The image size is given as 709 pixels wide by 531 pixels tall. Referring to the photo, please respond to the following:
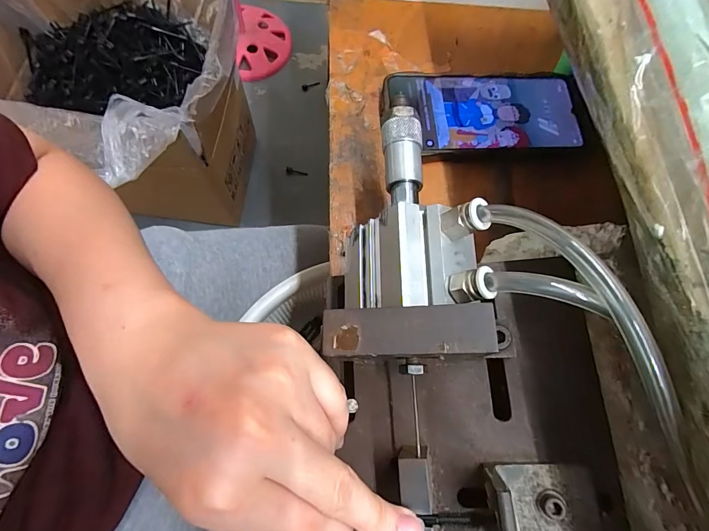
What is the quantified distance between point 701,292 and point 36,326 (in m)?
0.312

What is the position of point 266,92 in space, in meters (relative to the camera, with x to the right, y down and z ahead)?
(-0.281, -0.553, 1.146)

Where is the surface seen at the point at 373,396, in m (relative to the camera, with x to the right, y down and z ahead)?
(0.011, 0.076, 0.209)

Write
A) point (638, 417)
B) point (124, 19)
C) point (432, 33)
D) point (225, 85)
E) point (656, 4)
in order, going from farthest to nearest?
1. point (124, 19)
2. point (225, 85)
3. point (432, 33)
4. point (638, 417)
5. point (656, 4)

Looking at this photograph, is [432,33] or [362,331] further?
[432,33]

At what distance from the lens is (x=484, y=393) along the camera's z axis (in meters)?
0.196

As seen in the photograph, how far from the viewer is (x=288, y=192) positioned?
3.555 feet

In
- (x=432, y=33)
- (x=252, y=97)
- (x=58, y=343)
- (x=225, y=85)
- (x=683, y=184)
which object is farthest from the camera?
(x=252, y=97)

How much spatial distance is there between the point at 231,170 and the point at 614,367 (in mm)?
849

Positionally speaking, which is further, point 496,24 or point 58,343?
point 496,24

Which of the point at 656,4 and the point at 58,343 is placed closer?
the point at 656,4

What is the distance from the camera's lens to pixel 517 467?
0.180m

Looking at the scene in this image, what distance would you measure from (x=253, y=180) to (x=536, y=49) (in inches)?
34.68

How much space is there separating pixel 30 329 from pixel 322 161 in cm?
95.0

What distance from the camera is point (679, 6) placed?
149 millimetres

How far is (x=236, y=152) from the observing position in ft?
2.920

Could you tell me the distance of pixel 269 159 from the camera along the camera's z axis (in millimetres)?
1081

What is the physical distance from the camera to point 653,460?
18.4cm

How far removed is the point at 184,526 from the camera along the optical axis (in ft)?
1.086

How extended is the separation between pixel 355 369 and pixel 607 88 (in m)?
0.186

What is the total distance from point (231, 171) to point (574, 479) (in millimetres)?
869

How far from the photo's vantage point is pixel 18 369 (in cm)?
20.0

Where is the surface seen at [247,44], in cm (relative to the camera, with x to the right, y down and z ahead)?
(-33.3, -69.1, 112.5)
